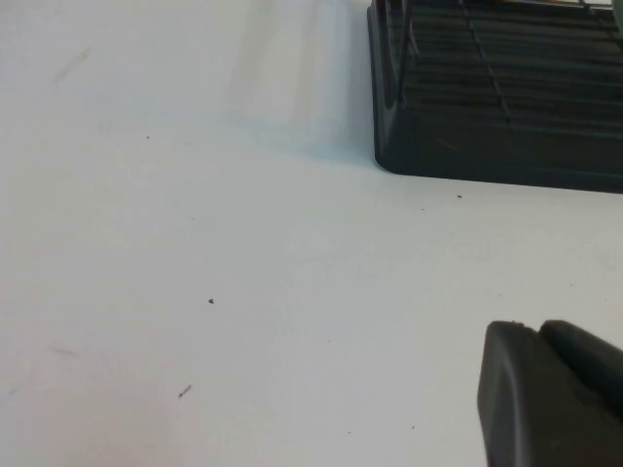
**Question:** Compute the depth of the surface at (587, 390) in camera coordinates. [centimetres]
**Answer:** 8.9 centimetres.

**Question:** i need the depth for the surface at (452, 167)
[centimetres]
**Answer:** 37.5 centimetres.

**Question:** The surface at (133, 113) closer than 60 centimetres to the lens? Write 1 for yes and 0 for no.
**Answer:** 1

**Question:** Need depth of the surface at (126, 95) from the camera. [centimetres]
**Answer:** 44.2 centimetres.

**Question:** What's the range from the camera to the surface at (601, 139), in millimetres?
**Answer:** 349 millimetres.

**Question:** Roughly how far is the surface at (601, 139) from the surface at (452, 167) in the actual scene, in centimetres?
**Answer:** 8.5 centimetres.

